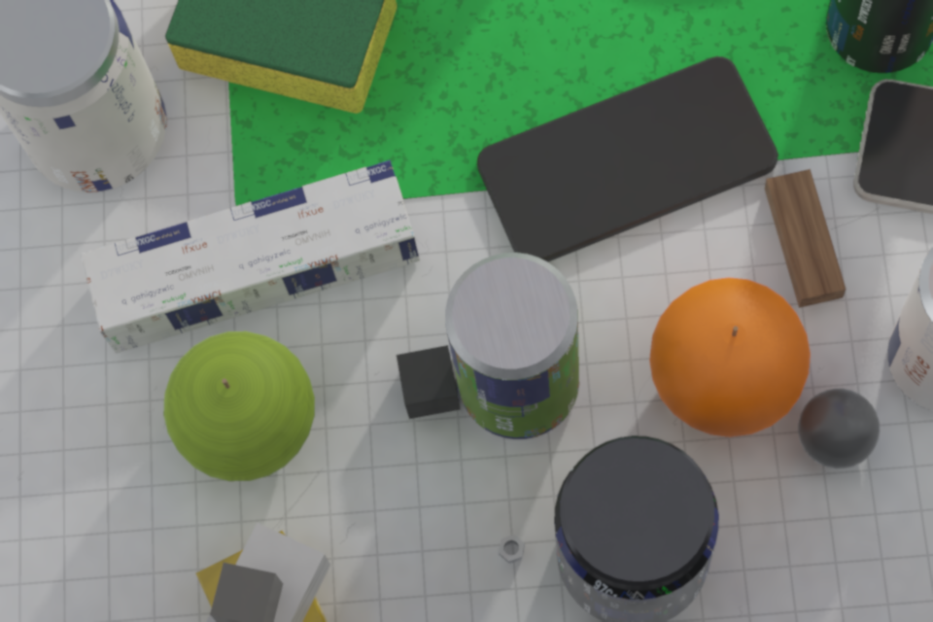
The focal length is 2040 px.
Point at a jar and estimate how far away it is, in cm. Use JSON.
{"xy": [635, 530], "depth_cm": 98.2}
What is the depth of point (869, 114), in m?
1.147
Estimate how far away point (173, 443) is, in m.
1.075
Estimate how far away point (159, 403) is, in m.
1.127
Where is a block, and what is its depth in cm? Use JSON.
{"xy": [428, 382], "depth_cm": 109.2}
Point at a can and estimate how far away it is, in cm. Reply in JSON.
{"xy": [514, 344], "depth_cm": 99.8}
